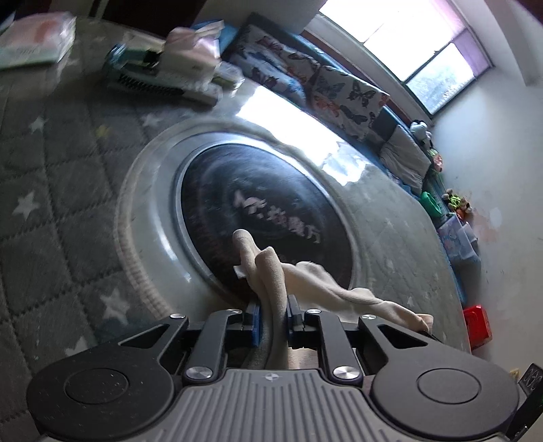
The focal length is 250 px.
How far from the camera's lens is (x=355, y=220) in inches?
14.81

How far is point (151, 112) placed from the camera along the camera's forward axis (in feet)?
0.79

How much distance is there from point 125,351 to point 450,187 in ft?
9.70

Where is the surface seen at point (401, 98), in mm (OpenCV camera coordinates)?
(1524, -1661, 2356)

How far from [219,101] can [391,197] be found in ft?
1.45

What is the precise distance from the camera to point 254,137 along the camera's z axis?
13.16 inches

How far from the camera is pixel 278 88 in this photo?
140.0cm

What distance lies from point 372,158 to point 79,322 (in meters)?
2.08

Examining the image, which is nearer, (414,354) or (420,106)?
(414,354)

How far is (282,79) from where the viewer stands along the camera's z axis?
1400mm

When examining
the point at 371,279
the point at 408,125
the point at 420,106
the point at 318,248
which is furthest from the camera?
the point at 420,106

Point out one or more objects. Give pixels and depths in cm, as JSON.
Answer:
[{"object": "cream garment", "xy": [272, 272], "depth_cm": 15.6}, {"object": "round black hotplate", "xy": [265, 218], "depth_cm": 26.4}]

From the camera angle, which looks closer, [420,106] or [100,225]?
[100,225]

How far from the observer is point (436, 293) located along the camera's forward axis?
448 mm

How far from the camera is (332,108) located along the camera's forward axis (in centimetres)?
168.2

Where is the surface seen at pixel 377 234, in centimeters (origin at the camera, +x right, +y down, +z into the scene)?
(17.7, -0.9, 40.1)

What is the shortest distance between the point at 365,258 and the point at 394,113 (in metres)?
2.34

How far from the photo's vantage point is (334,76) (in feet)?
5.15
